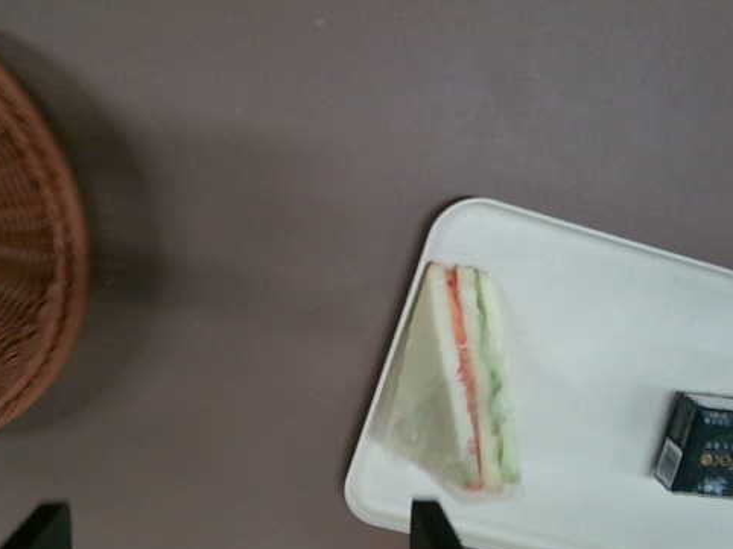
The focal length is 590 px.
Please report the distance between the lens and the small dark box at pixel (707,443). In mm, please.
432mm.
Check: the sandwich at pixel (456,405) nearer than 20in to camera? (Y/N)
Y.
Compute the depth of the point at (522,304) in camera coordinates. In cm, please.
43.1cm.
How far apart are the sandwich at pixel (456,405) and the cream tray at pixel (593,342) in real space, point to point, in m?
0.141m.
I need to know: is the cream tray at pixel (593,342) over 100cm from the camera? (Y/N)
N.
